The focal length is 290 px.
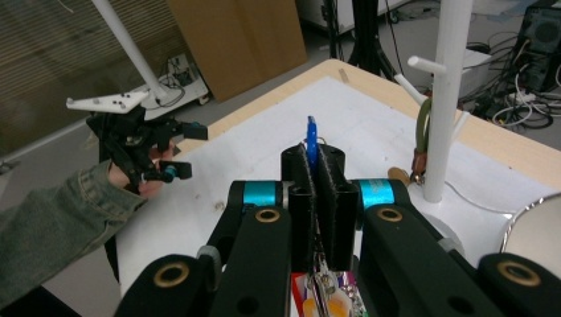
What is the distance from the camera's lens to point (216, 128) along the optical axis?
63.7 centimetres

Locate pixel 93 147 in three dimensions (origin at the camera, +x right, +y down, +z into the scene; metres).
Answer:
(-1.311, -0.076, 2.002)

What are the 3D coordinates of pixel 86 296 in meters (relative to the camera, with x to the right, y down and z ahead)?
(-0.847, 0.606, 1.247)

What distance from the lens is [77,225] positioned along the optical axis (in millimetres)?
391

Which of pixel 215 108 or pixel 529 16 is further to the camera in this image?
pixel 215 108

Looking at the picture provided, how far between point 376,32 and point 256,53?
82.3 cm

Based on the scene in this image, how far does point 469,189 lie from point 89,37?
2.448 meters

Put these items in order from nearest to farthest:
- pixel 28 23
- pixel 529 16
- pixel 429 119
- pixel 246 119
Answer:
pixel 429 119, pixel 246 119, pixel 529 16, pixel 28 23

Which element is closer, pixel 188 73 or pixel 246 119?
pixel 246 119

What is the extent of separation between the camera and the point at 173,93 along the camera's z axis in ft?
6.751

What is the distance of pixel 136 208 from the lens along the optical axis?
1.481ft

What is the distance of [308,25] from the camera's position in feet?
7.603

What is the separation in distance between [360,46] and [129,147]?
1262mm

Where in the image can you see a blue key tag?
(308,141)

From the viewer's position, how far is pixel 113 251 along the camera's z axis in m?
0.483

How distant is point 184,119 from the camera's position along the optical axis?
1.925 meters

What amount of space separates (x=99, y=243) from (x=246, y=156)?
258mm

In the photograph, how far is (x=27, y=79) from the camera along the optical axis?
1981 millimetres
